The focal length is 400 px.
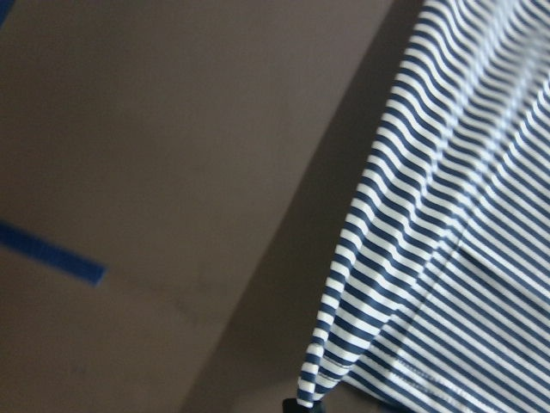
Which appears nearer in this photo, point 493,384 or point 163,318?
point 163,318

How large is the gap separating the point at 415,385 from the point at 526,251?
9.5cm

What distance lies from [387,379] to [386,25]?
0.175m

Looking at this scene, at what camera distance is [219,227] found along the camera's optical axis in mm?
190

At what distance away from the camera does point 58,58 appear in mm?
180

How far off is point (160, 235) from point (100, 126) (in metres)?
0.057

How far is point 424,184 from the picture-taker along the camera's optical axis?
0.194m

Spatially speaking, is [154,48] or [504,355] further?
[504,355]

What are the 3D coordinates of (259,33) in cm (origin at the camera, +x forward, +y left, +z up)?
(19.1, 0.8, 8.4)

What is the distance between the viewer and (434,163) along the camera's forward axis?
19.8 centimetres

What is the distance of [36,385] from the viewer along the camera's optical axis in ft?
0.594

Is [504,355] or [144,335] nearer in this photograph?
[144,335]

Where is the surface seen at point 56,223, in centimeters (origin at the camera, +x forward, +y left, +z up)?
(18.1, 9.9, -0.7)

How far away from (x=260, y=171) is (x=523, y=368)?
0.574 feet

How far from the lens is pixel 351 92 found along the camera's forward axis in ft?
0.645

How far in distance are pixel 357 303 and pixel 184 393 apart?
9.2 cm

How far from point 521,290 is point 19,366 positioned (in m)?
0.253

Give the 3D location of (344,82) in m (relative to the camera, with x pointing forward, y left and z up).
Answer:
(0.196, -0.034, 0.062)

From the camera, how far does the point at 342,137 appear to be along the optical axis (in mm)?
196

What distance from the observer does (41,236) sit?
180 mm

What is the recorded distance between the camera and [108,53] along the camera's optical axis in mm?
183
